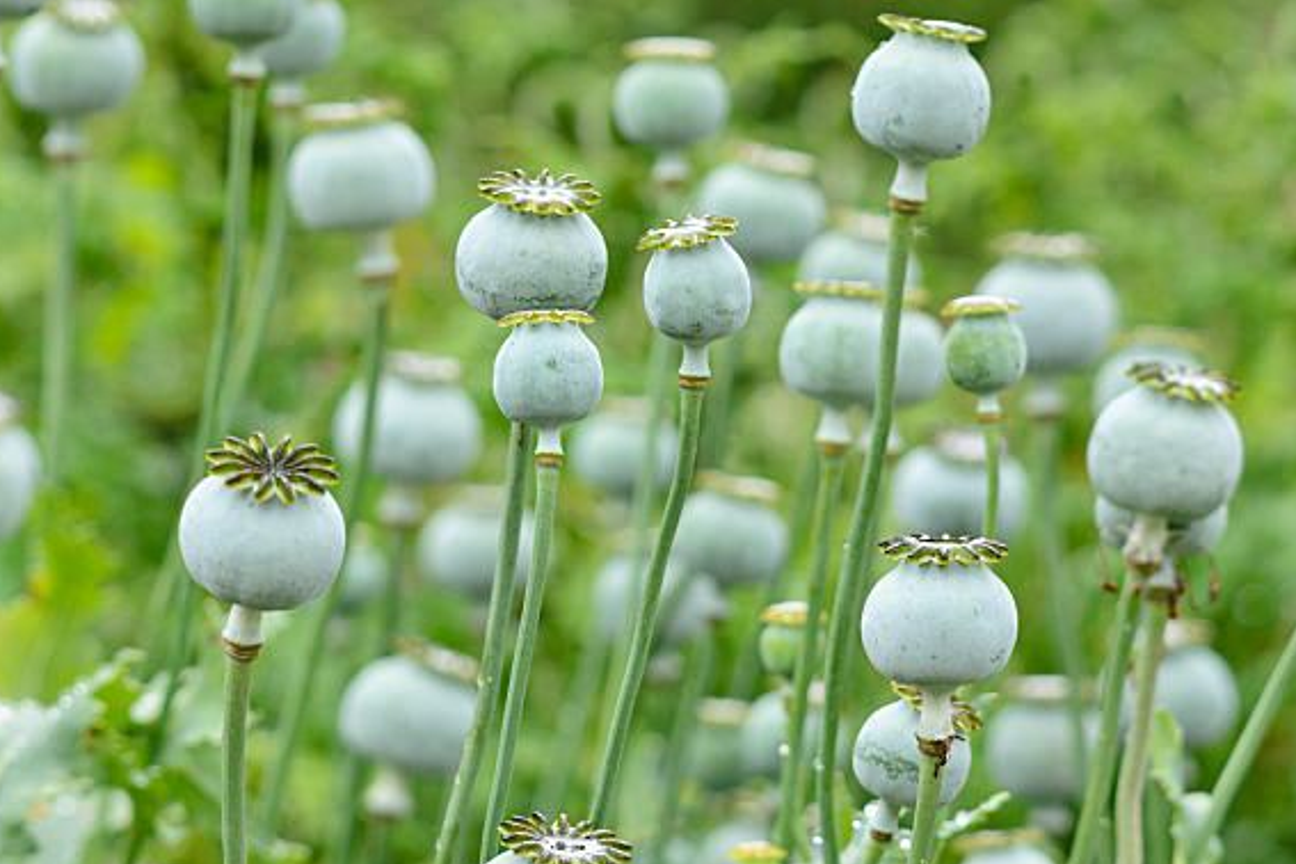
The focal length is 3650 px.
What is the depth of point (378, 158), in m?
1.345
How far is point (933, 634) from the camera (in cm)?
95.6
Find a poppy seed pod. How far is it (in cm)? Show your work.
Location: (264, 524)
Endpoints: (252, 611), (284, 433)
Size in pixels = sqrt((284 - 252)^2 + (611 - 433)^2) = 181 px
True size ≈ 4.7 cm
Depth = focal length * true size / size in pixels = 3650 * 4.7 / 181 = 94.8 cm
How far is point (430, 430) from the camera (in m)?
1.510
